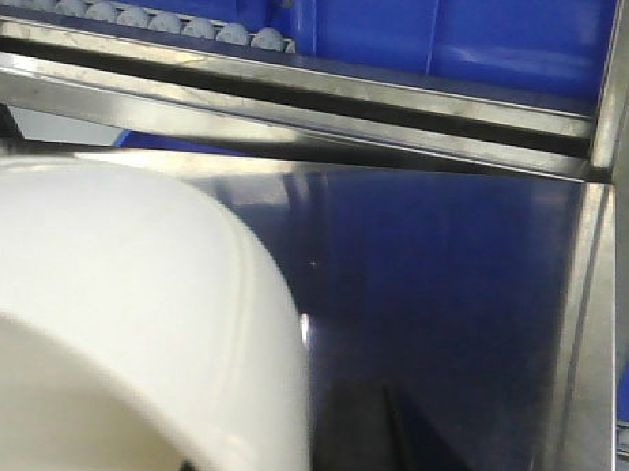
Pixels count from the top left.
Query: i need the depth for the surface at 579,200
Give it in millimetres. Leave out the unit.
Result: 477
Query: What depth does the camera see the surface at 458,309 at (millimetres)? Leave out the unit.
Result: 425
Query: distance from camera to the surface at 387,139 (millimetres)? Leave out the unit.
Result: 540
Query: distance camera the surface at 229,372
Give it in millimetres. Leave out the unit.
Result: 85
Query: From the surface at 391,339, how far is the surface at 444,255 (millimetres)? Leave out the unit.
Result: 82
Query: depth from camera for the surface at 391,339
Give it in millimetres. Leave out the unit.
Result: 413
